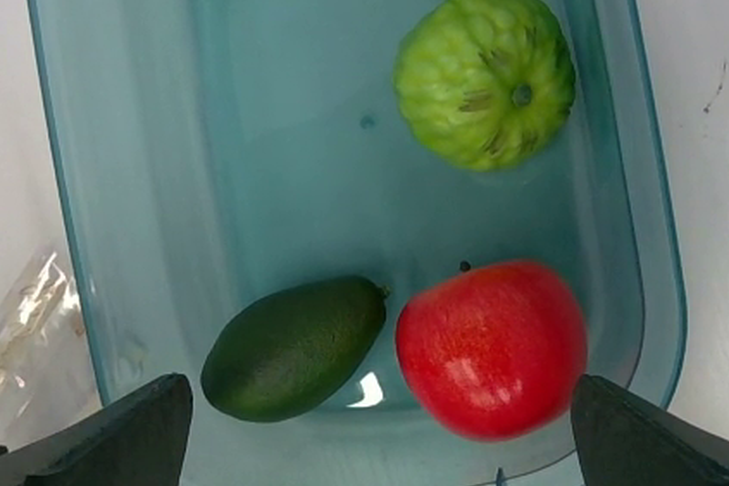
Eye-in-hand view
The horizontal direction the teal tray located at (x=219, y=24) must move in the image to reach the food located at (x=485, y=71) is right.
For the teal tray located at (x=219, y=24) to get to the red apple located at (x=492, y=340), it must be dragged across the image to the right.
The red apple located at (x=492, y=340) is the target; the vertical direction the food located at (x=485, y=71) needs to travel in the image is down.
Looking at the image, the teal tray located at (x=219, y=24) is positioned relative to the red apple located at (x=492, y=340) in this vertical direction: up.
